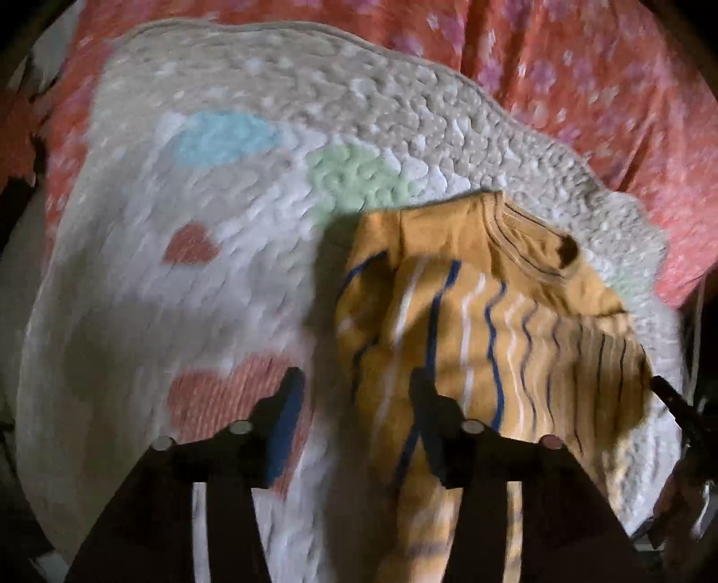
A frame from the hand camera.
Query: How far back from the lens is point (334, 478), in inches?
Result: 5.5 inches
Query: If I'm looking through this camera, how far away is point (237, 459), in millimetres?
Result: 63 millimetres
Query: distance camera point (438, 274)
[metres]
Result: 0.164 metres
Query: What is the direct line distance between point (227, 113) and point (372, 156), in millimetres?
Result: 132 millimetres
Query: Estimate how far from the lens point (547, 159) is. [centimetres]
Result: 20.6 centimetres
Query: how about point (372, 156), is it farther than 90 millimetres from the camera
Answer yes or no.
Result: yes
